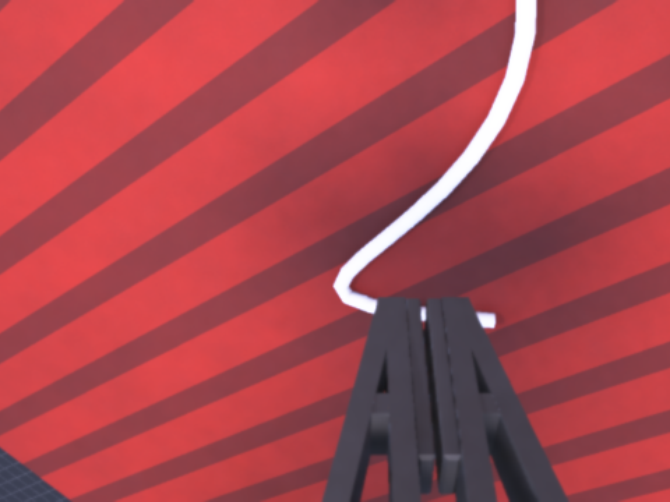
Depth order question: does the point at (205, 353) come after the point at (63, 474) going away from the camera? no
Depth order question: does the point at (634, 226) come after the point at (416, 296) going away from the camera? no
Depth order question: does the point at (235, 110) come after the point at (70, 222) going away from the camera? no
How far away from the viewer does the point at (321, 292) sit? 0.296 m.
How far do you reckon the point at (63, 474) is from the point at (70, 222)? Estimated: 0.194 m.
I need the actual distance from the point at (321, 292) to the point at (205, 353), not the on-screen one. That's roughly 0.074 m.
